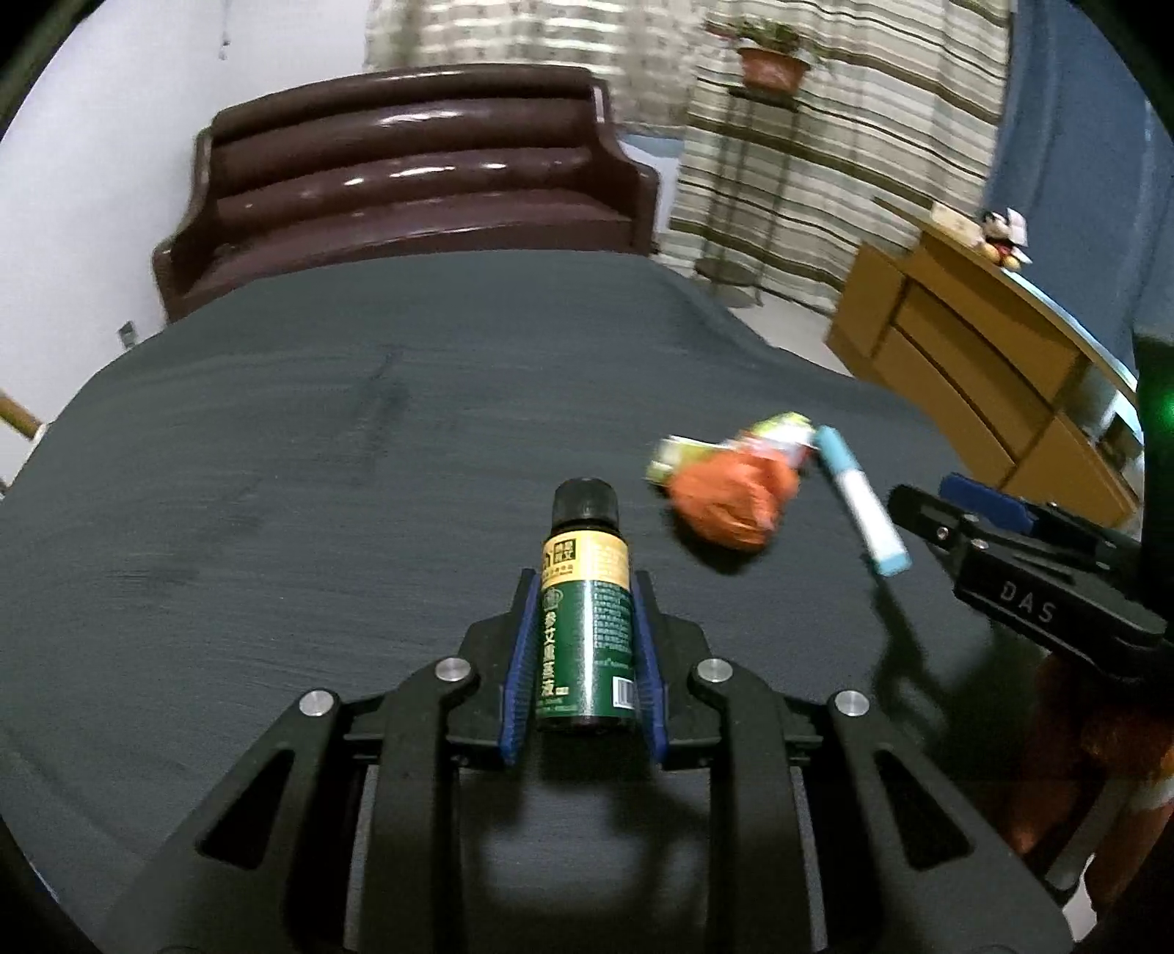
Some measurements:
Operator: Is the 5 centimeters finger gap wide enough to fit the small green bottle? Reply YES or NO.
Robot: YES
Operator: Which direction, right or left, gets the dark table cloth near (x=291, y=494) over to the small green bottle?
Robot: Right
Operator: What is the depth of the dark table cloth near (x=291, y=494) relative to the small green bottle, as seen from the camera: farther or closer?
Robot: Farther
